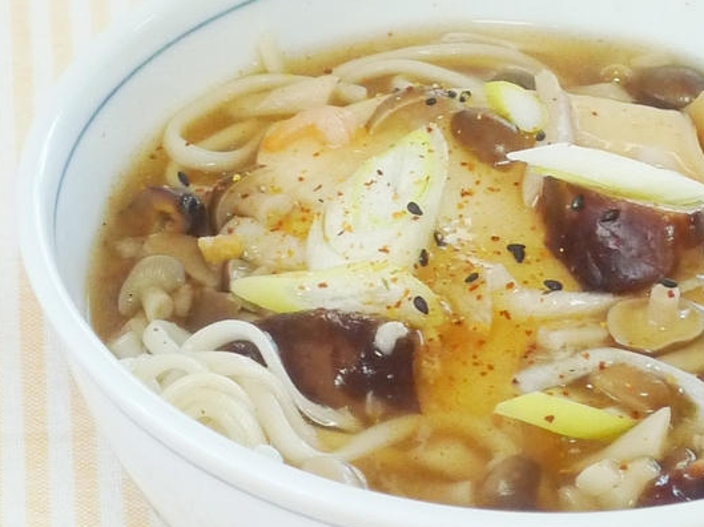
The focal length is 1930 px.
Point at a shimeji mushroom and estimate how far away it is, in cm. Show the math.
Pixel: (655, 321)
Endpoints: (607, 325), (703, 317)
Size in pixels = √((703 − 607)² + (325 − 317)²) = 96 px
Actual size ≈ 1.8 cm
Distance = focal length × actual size ÷ size in pixels = 1930 × 1.8 ÷ 96 = 36.2 cm
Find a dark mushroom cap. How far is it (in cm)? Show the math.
Pixel: (167, 212)
Endpoints: (127, 209), (206, 214)
Size in pixels = √((206 − 127)² + (214 − 209)²) = 79 px
Actual size ≈ 1.6 cm
Distance = focal length × actual size ÷ size in pixels = 1930 × 1.6 ÷ 79 = 39.1 cm
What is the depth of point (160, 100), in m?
0.398
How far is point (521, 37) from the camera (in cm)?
43.6
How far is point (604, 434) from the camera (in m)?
0.349
